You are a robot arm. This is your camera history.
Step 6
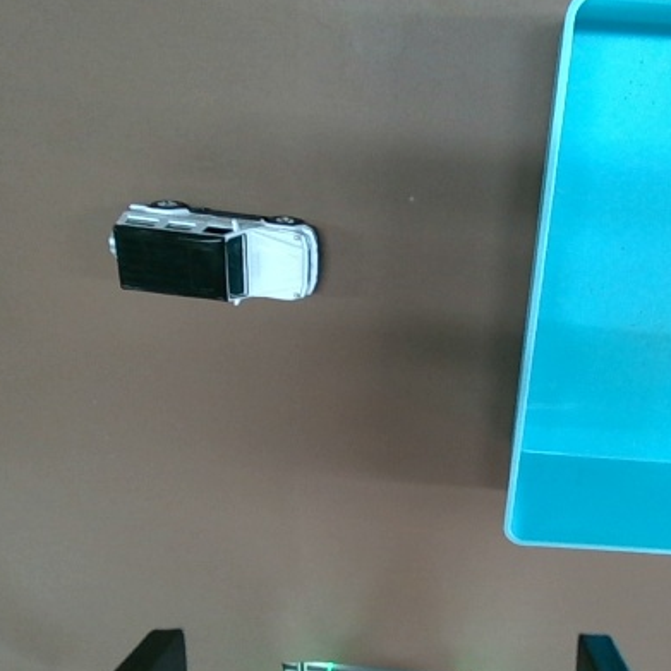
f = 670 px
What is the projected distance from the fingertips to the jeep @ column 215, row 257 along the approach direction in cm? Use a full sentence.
In the pointing direction, the distance still to close between the jaws and the jeep @ column 215, row 257 is 26.4 cm.
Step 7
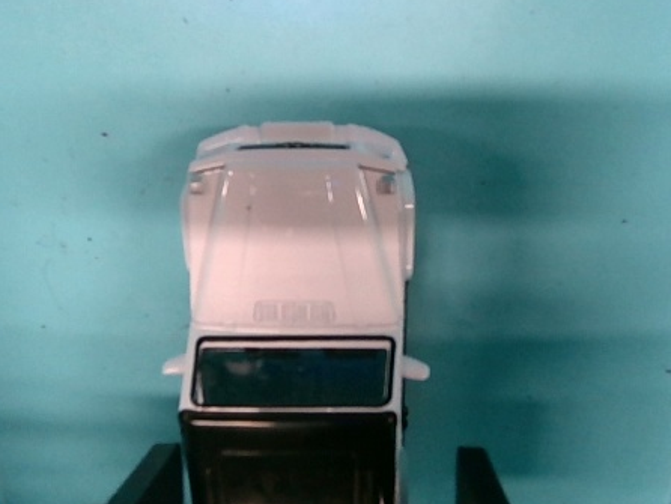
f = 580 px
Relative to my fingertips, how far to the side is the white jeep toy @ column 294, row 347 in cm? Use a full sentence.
With respect to the gripper tips, the lateral displacement of the white jeep toy @ column 294, row 347 is 0.3 cm left.
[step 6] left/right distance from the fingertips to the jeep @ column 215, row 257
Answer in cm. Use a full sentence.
Centering the tool tip on the jeep @ column 215, row 257 calls for a sideways translation of 12.1 cm left.
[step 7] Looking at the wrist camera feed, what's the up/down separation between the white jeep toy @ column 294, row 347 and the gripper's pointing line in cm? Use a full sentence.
The up/down offset of the white jeep toy @ column 294, row 347 from the tool axis, in the gripper's own frame, is 4.7 cm up.
